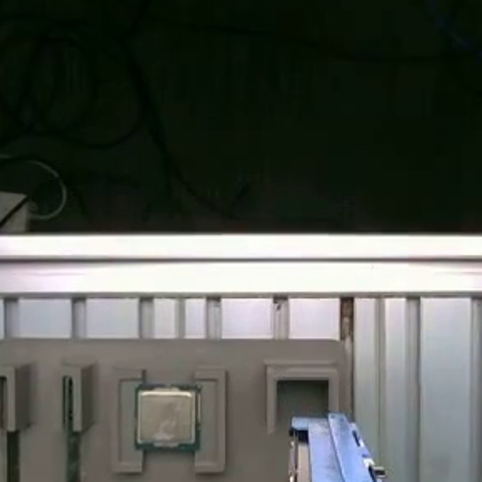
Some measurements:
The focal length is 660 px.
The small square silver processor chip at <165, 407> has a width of 3 centimetres.
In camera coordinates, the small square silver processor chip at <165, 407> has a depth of 37 centimetres.
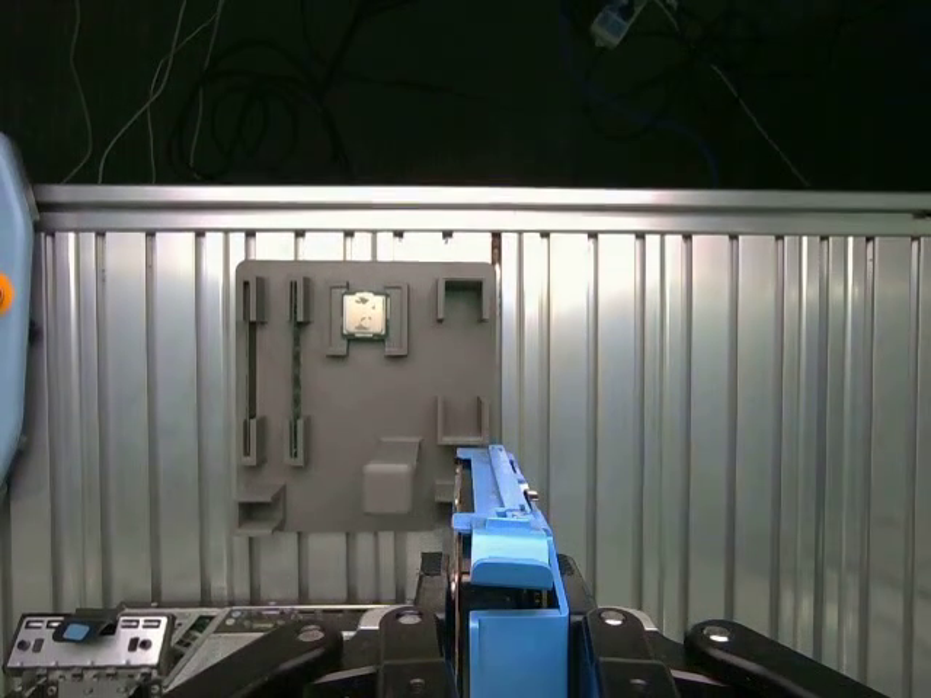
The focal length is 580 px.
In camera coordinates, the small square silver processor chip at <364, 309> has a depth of 45 centimetres.
